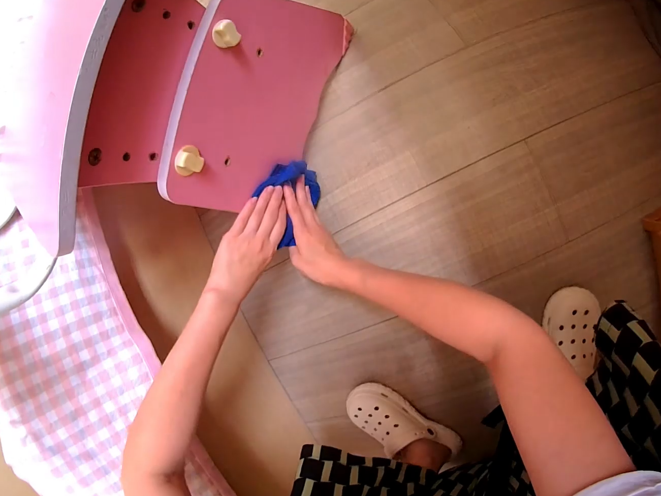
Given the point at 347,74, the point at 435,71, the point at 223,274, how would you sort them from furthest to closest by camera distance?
1. the point at 347,74
2. the point at 435,71
3. the point at 223,274

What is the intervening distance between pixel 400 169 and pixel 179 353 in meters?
0.386

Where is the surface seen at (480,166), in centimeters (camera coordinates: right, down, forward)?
(21.6, -12.2, 40.9)

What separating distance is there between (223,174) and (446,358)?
0.431 metres

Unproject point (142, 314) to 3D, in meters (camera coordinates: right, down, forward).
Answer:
(-0.296, 0.100, 0.419)

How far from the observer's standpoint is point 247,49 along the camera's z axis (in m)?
0.272

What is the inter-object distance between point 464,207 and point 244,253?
0.312m

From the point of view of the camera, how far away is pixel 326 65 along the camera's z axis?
0.415m

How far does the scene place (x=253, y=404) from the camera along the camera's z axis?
533 mm

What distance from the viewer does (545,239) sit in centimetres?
38.4

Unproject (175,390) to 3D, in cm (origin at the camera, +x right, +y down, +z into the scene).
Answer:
(-16.5, 14.6, 27.6)

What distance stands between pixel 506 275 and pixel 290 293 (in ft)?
1.236

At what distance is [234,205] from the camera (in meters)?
0.370

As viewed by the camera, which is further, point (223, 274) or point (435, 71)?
point (435, 71)

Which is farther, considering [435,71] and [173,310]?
[173,310]

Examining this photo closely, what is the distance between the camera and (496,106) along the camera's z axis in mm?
376

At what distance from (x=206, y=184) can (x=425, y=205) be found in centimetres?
30.6

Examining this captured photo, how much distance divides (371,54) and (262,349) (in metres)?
0.589

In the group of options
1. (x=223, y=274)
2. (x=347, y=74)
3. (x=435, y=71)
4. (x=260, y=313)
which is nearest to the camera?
(x=223, y=274)

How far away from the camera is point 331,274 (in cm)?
40.2

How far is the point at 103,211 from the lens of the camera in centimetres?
43.9

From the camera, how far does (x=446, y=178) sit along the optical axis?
1.416 feet
